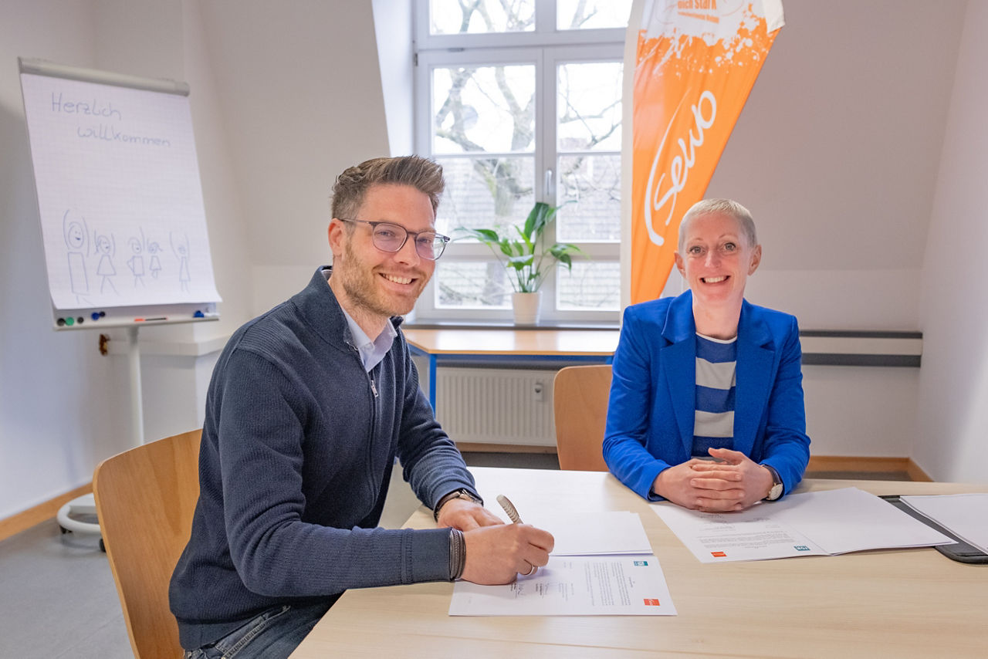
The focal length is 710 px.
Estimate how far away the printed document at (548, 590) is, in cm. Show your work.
Edges: (453, 588), (668, 588)
True span ≈ 28.6 cm
Span in the image = 668 − 453 = 215 px
Distance = focal length × true span ÷ span in the image = 710 × 28.6 ÷ 215 = 94.4 cm
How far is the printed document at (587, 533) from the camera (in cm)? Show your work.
Edges: (525, 521), (640, 519)
True span ≈ 18.5 cm
Span in the image = √((640 − 525)² + (521 − 519)²) = 115 px
Distance = focal length × true span ÷ span in the image = 710 × 18.5 ÷ 115 = 114.2 cm
